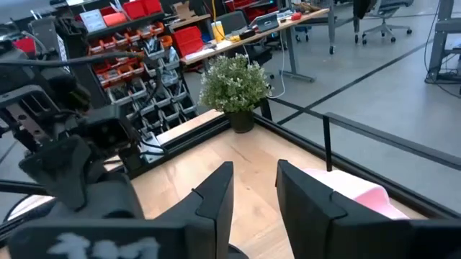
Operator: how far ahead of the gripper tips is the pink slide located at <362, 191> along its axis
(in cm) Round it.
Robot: 15 cm
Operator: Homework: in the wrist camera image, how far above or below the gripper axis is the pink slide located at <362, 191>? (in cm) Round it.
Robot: down: 12 cm
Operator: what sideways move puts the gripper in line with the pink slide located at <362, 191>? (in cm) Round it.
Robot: right: 15 cm
